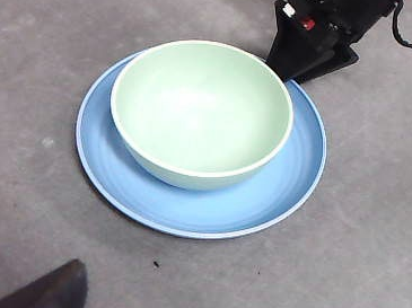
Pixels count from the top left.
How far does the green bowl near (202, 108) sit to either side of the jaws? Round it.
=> The arm's lateral step to align the jaws with the green bowl near (202, 108) is 7 centimetres left.
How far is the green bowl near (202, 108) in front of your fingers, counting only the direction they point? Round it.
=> The approach depth from the fingertips to the green bowl near (202, 108) is about 33 centimetres.
